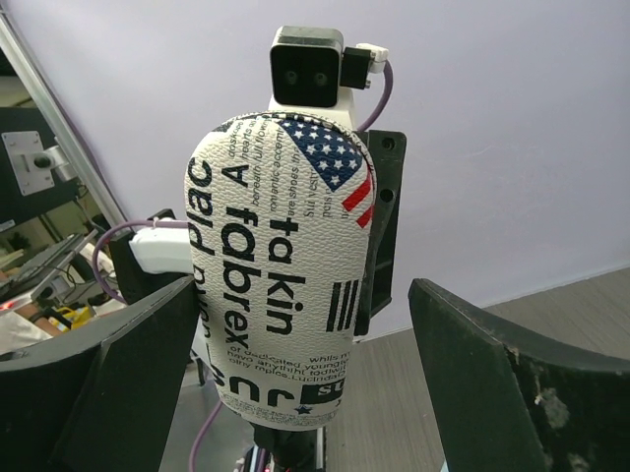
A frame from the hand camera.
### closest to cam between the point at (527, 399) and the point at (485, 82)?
point at (527, 399)

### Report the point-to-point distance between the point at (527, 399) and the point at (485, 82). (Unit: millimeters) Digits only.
719

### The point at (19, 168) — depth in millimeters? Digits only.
706

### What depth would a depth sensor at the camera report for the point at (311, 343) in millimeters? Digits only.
138

